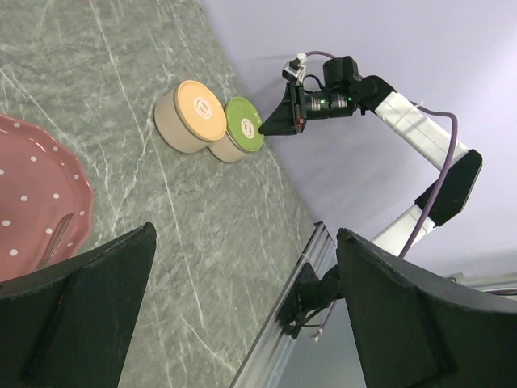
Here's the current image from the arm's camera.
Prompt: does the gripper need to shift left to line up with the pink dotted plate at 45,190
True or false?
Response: True.

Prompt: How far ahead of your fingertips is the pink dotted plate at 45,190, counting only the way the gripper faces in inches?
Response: Close to 6.2 inches.

